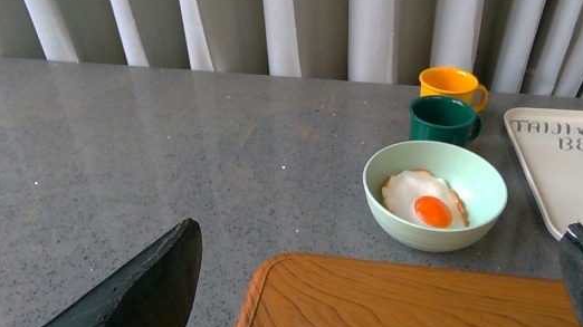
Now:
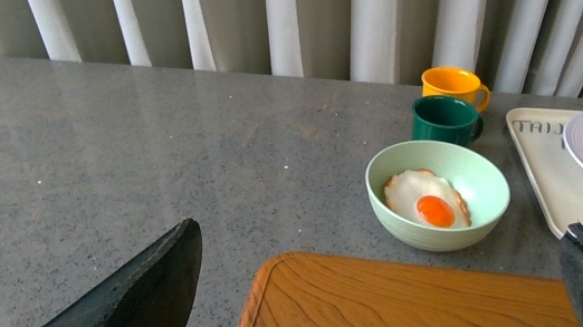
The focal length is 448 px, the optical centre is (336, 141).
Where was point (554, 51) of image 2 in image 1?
[552, 51]
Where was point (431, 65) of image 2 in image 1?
[429, 65]
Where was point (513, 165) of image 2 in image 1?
[511, 165]
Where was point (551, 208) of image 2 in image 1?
[549, 208]
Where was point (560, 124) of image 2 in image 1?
[557, 124]
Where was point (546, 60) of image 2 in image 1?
[544, 60]
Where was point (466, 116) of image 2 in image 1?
[463, 116]
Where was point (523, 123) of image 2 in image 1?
[521, 123]
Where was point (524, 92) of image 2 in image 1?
[522, 91]
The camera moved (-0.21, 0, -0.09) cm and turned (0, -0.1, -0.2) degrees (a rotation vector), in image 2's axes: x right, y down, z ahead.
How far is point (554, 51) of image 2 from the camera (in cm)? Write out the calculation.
Match in image 1: (552, 51)
Lens distortion: small
Without the rotation = (552, 51) rotated by (0, 0.1, 0.2) degrees = (553, 52)
Disparity in x = 553 - 554 = -1 px, too small to triangulate
Depth by eye ≈ 63.8 cm
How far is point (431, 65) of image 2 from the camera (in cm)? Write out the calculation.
Match in image 1: (429, 65)
Lens distortion: small
Without the rotation = (429, 65) rotated by (0, 0.1, 0.2) degrees = (430, 65)
Disparity in x = 430 - 431 = -1 px, too small to triangulate
Depth by eye ≈ 71.3 cm
